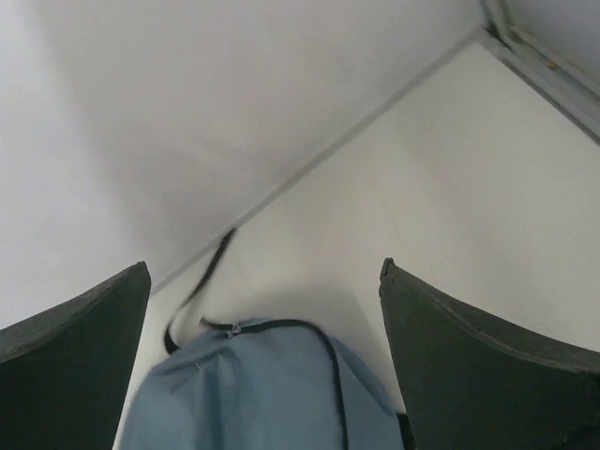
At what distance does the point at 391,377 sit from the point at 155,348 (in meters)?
0.47

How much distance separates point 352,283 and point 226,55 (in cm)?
33.3

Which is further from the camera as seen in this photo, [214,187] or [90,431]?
[214,187]

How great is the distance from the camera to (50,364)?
0.248 feet

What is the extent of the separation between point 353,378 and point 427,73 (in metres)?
0.43

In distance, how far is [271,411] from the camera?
443 mm

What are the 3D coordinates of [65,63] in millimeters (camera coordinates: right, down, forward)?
(-270, -186, 441)

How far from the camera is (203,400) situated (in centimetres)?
52.8

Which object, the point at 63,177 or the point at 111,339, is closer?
the point at 111,339

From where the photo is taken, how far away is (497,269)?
0.45 metres

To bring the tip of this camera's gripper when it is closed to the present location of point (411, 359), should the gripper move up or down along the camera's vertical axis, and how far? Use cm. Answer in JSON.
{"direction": "down", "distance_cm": 2.2}

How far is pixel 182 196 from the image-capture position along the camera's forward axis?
2.151ft

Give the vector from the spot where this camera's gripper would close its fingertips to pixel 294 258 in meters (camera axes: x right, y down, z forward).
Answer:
(0.005, 0.034, 0.471)

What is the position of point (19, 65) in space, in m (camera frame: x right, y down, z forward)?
(-0.315, -0.180, 0.426)

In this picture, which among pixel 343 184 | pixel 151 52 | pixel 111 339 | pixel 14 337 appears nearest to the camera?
pixel 14 337

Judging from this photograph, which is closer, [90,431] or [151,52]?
[90,431]

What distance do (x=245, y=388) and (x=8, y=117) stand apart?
447mm

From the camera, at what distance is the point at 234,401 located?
1.698 ft

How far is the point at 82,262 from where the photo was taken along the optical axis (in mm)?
709

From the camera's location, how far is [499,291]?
1.436 feet

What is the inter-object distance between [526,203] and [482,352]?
1.404ft

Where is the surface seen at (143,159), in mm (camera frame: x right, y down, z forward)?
(-229, -96, 576)

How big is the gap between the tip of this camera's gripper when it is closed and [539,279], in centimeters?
37.2

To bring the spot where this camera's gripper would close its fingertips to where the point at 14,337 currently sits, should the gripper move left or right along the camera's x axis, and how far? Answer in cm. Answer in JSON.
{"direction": "left", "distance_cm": 4.4}

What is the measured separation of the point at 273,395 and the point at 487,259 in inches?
11.02

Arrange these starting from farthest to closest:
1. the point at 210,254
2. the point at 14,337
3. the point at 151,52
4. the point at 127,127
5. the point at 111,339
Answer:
the point at 210,254, the point at 127,127, the point at 151,52, the point at 111,339, the point at 14,337

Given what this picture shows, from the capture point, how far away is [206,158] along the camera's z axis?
610 mm
